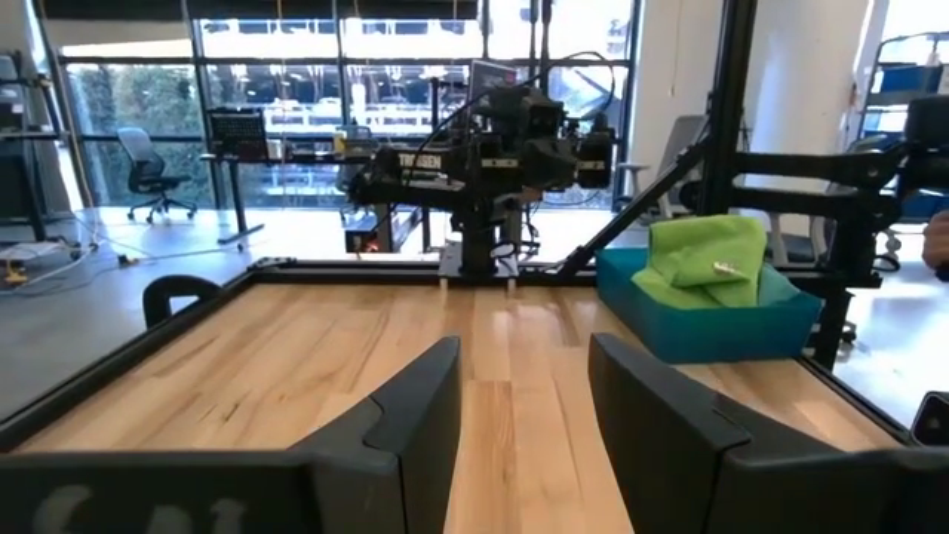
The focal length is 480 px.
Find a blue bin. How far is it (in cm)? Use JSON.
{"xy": [727, 334], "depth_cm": 51.5}
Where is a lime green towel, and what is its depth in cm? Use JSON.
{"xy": [700, 273], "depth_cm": 56.0}
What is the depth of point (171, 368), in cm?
50.8
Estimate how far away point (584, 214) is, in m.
3.834
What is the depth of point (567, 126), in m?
0.645
